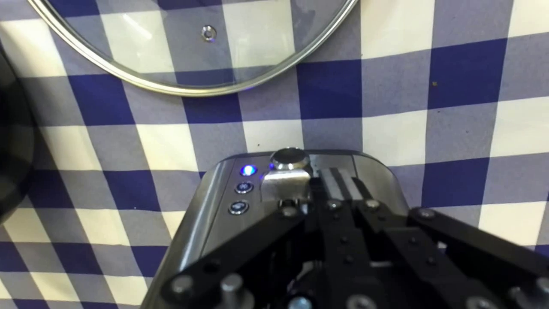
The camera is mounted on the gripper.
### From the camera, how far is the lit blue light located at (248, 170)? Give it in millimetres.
~211 millimetres

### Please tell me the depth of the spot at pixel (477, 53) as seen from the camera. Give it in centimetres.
~20 centimetres

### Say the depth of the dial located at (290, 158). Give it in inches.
~7 inches

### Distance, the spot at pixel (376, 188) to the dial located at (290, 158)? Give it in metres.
~0.05 metres

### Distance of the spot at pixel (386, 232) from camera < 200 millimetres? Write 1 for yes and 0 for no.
1

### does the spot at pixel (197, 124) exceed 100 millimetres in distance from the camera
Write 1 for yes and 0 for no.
1

